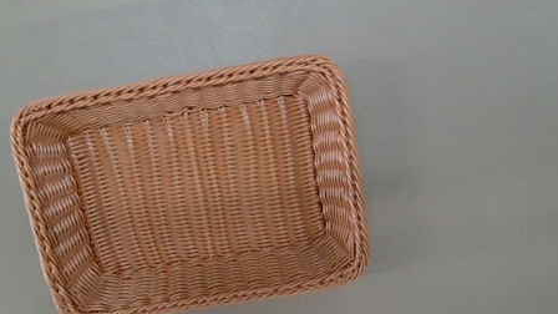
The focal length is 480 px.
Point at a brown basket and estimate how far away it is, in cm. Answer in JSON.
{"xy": [206, 188], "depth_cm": 55.4}
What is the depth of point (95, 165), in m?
0.55
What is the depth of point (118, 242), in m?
0.56
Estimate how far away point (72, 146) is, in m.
0.55
